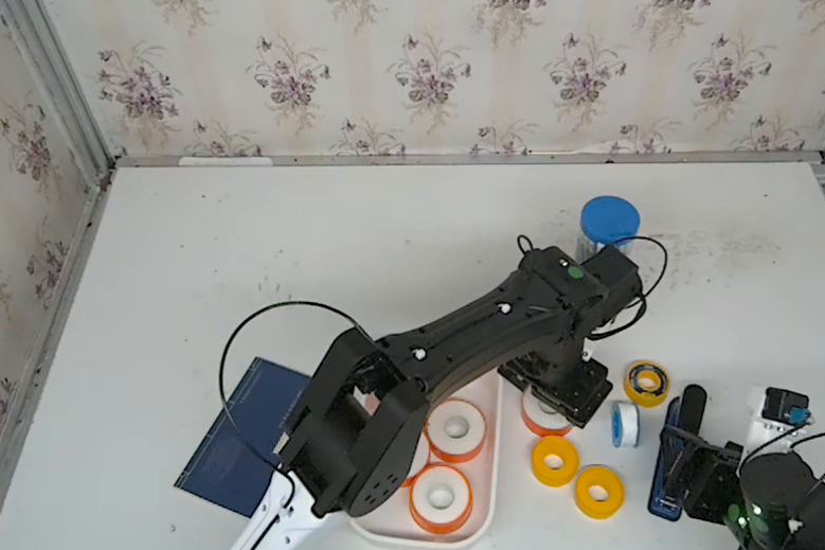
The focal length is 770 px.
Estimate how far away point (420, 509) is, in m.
0.856
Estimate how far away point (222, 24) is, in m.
1.092
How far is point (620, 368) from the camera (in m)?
0.996
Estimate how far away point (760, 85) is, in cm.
118.6
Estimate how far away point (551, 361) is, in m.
0.804
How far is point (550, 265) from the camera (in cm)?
72.7
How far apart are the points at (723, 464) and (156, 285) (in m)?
0.767
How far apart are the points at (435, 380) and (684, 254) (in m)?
0.636
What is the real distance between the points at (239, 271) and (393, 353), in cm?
55.4
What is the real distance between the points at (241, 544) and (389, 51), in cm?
72.8
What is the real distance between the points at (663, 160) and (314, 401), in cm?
83.5
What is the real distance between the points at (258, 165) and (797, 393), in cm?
86.6
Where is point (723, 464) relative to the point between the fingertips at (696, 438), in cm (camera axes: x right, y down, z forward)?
-1.0, -0.5, -11.0
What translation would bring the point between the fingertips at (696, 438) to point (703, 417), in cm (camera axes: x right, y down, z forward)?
4.6, 0.4, 11.3
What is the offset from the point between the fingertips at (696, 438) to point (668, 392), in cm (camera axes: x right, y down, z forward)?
0.9, -2.1, 13.3
